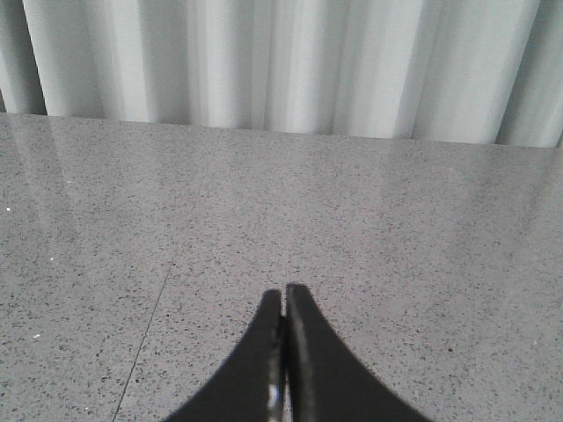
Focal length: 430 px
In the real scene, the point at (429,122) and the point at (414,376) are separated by 19.7 in, point to point.
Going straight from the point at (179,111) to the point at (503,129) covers 21.1 in.
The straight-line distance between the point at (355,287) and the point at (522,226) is 9.4 in.
